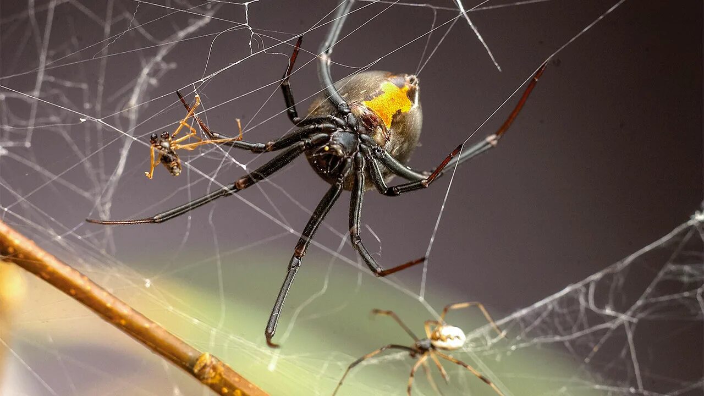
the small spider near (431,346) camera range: 61 millimeters.
